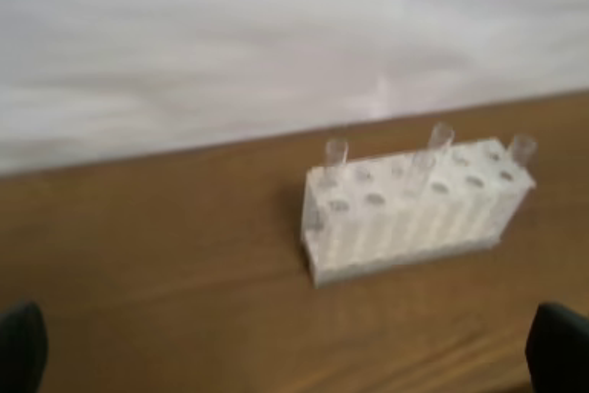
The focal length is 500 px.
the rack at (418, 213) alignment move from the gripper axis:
right by 98mm; down by 142mm
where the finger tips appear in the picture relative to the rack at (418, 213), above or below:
below
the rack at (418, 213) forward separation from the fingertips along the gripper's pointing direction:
258mm
